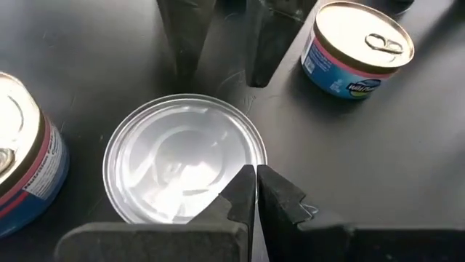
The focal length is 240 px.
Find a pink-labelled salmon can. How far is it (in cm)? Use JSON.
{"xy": [357, 47], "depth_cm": 18.4}
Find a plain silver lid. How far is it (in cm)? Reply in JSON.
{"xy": [184, 157], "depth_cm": 14.9}
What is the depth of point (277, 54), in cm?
11.1
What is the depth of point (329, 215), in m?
0.061
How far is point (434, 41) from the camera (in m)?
0.280
